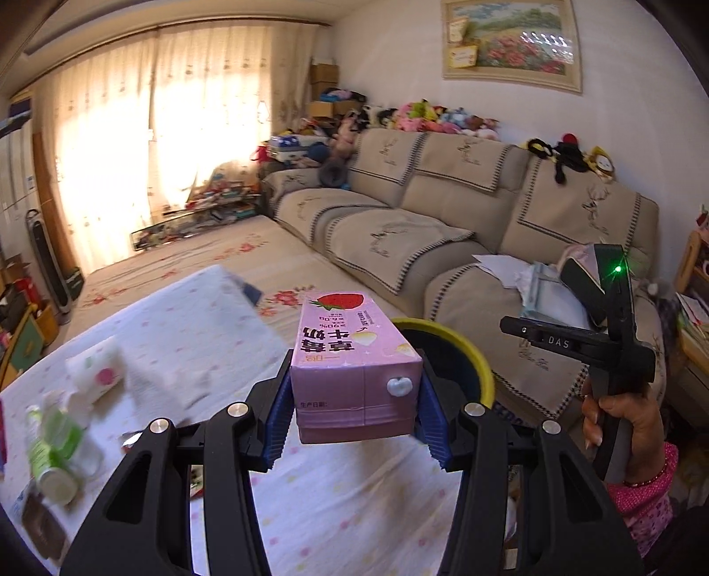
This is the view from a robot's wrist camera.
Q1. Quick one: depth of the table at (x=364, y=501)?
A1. Around 7.5 inches

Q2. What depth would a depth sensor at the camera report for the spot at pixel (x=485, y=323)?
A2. Around 33.0 inches

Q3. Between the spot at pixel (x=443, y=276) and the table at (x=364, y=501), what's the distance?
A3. Around 37.0 inches

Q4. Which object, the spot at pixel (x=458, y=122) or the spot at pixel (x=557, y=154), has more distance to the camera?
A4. The spot at pixel (x=458, y=122)

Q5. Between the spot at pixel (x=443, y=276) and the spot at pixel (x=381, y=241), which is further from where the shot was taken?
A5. The spot at pixel (x=381, y=241)

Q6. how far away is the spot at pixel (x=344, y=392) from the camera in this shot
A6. Around 3.7 inches

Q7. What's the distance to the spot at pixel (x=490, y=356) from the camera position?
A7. Around 32.2 inches

